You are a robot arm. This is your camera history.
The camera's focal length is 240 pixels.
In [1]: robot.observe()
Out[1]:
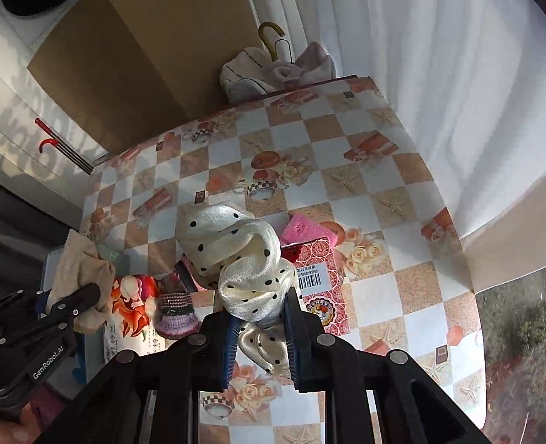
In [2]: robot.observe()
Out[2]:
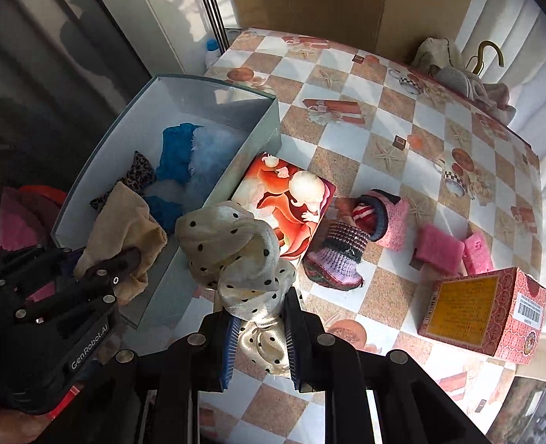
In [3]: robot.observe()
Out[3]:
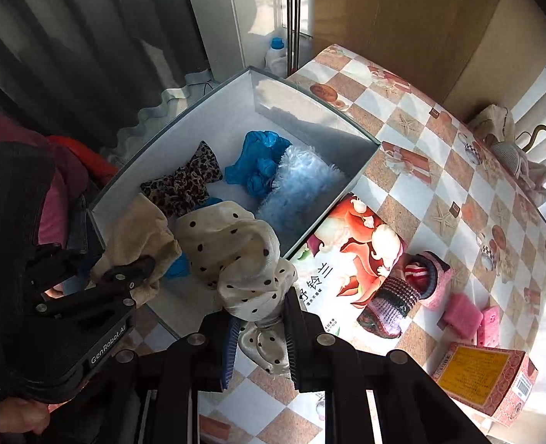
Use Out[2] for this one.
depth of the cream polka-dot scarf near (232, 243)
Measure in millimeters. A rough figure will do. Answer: approx. 102 mm
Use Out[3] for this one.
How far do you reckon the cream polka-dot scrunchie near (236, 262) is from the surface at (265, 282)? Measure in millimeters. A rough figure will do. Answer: approx. 15 mm
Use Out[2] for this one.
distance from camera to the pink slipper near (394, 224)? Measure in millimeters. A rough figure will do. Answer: approx. 250 mm
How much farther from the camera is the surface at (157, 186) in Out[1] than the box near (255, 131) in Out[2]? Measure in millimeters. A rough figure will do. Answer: 221 mm
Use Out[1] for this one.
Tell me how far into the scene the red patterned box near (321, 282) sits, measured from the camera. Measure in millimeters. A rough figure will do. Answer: approx. 168 mm
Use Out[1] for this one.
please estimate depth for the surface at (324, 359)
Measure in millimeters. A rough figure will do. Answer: approx. 69 mm
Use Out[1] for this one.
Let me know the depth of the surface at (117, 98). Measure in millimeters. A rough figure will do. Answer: approx. 569 mm
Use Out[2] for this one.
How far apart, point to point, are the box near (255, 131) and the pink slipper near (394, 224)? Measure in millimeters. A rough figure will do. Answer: approx. 184 mm
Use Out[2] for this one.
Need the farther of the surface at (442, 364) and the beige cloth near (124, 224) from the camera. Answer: the surface at (442, 364)
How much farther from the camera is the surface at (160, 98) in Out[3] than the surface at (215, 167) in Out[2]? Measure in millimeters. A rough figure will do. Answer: 733 mm
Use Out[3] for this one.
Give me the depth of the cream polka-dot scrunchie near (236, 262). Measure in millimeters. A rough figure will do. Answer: approx. 96 mm
